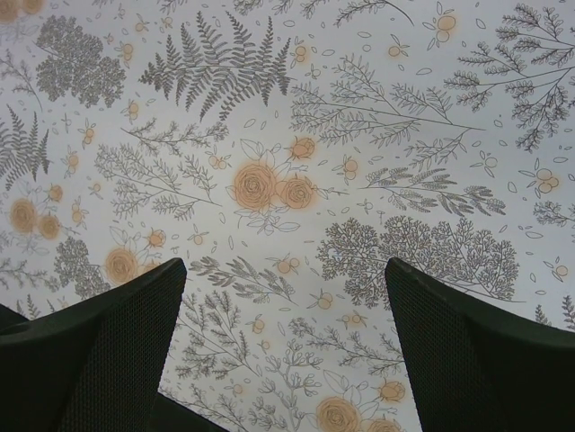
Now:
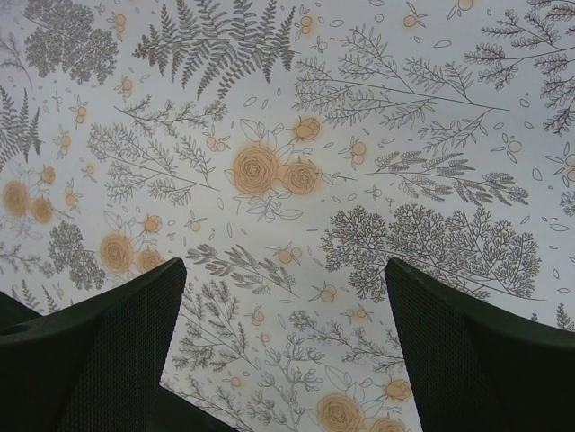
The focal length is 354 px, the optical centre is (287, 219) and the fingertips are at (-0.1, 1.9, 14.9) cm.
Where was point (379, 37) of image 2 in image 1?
[367, 65]
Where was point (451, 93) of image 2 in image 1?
[433, 114]
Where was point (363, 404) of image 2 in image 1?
[360, 406]
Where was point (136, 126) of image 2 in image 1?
[141, 146]
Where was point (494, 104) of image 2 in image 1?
[471, 125]
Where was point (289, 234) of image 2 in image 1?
[288, 245]
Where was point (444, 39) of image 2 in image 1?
[425, 67]
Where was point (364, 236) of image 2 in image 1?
[357, 246]
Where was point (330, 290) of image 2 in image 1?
[326, 297]
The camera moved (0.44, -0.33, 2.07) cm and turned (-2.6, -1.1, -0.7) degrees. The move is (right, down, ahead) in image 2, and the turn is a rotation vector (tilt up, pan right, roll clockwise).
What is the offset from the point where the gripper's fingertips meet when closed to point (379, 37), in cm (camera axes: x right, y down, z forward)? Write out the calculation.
In image 1: (367, 65)
Lens distortion: small
Without the rotation = (367, 65) rotated by (2.6, 1.1, 0.7) degrees = (378, 46)
Disparity in y = 46 - 37 = 9 px, too small to triangulate
Depth by eye ≈ 26.1 cm
Right of the camera ≈ 6.8 cm
Down from the camera ≈ -13.6 cm
Offset = (right, down, depth) - fingertips = (6.8, -13.6, 26.1) - (-0.1, 1.9, 14.9) = (6.9, -15.5, 11.2) cm
Between the fingers? no
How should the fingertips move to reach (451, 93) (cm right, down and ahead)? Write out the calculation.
In image 1: (433, 114)
Lens distortion: small
Without the rotation = (433, 114) rotated by (2.6, 1.1, 0.7) degrees = (445, 97)
Disparity in x = 445 - 451 = -6 px, too small to triangulate
Depth by eye ≈ 25.0 cm
Right of the camera ≈ 11.7 cm
Down from the camera ≈ -9.0 cm
Offset = (right, down, depth) - fingertips = (11.7, -9.0, 25.0) - (-0.1, 1.9, 14.9) = (11.8, -10.9, 10.1) cm
Between the fingers? no
